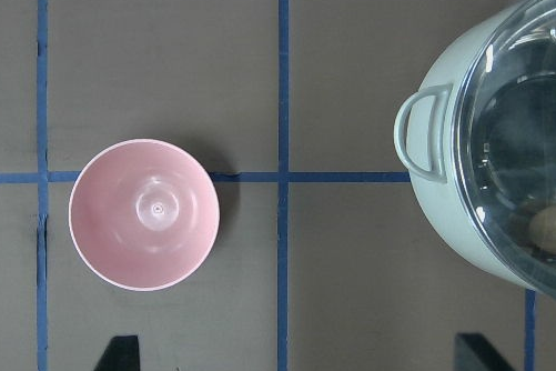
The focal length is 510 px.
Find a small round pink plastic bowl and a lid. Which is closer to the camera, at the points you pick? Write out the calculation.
Small round pink plastic bowl: pixel (143, 206), depth: about 50.5 cm
Lid: pixel (531, 108), depth: about 45.4 cm
Comparison: 45.4 < 50.5
Answer: lid
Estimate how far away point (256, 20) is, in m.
0.51
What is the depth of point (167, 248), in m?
0.50
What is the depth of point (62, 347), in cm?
51.4
